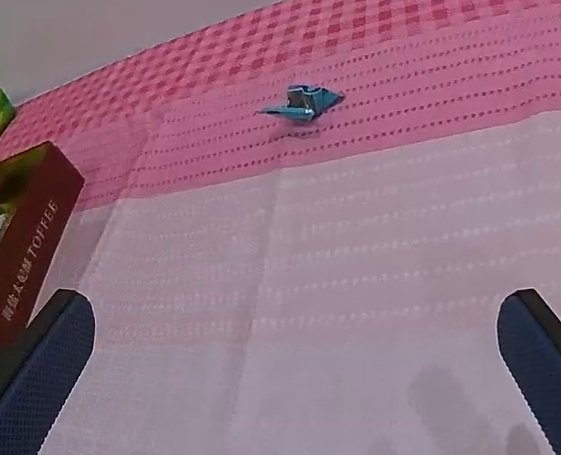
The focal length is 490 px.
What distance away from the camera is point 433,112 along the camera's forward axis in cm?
30.7

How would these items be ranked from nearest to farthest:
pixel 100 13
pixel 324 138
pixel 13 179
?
pixel 324 138, pixel 13 179, pixel 100 13

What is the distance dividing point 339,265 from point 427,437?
0.108m

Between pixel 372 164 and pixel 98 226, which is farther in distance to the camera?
pixel 98 226

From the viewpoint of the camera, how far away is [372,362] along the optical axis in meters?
0.220

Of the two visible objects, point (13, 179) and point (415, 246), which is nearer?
point (415, 246)

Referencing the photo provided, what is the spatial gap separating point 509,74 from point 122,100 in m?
0.421

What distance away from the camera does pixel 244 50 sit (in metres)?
0.488

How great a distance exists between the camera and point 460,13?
36.8 centimetres

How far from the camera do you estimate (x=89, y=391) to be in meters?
0.277

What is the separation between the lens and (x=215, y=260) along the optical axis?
0.307m

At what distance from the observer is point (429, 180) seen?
27.4cm

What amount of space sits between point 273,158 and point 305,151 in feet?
0.082

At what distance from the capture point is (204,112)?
432 millimetres

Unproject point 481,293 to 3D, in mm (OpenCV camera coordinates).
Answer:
(93, 33, 216)

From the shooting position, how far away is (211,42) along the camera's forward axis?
0.542 m

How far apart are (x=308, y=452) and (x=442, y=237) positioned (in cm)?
12.6

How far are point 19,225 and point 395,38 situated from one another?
348 millimetres

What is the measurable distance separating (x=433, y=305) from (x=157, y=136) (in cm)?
31.1

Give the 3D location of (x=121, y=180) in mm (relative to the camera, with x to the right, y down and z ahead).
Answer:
(-142, -40, 423)

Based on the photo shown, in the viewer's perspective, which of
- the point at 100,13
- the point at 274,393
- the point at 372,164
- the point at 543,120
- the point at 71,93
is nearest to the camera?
the point at 274,393

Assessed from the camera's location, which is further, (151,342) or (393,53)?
(393,53)

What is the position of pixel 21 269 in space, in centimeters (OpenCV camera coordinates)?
(-20.5, 3.9, 35.4)
